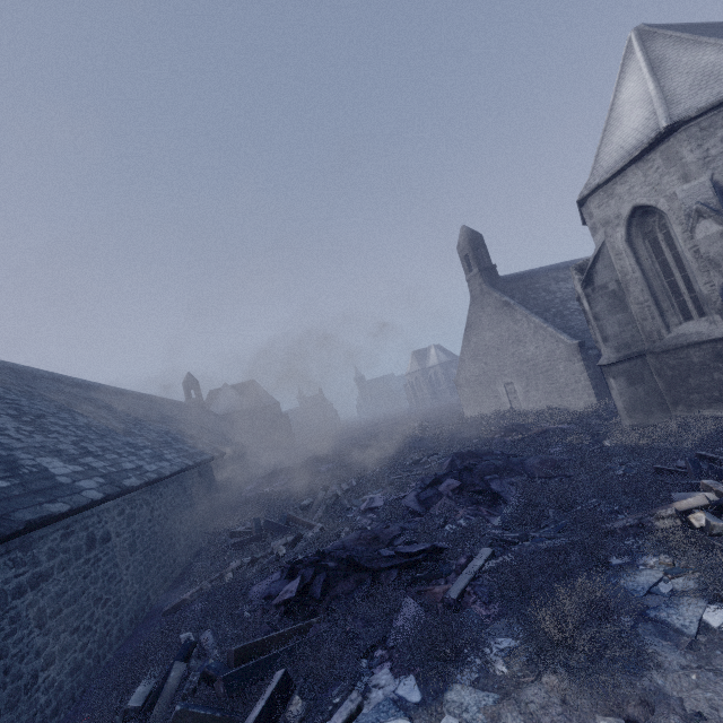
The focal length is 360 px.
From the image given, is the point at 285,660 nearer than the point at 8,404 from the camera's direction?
Yes

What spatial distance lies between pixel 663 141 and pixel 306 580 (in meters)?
13.1

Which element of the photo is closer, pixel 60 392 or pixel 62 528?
pixel 62 528

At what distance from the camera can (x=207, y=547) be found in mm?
12039

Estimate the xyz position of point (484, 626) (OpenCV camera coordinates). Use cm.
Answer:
(157, 339, 462)

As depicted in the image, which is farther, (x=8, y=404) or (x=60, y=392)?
(x=60, y=392)

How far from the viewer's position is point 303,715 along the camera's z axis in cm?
376

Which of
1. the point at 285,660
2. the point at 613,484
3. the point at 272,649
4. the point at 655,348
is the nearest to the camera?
the point at 285,660

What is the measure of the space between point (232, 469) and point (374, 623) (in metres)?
19.0

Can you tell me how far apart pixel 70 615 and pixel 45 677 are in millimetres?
888

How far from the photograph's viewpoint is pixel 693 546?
4438 mm

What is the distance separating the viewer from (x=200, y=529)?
527 inches

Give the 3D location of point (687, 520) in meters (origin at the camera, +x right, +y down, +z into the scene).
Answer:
(4.44, 2.16, 4.93)

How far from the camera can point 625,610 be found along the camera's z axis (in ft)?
13.3

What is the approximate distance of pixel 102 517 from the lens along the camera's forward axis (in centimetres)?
750

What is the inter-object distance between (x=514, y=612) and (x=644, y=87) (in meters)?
14.0

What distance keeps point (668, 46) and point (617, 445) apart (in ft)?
38.0

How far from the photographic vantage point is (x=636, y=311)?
10867mm

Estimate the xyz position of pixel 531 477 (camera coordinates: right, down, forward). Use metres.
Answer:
(4.03, 2.75, 8.58)

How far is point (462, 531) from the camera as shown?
7.02m

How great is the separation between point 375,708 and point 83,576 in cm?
579

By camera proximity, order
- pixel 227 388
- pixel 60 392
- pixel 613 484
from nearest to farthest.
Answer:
pixel 613 484 → pixel 60 392 → pixel 227 388

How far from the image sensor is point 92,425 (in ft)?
39.6
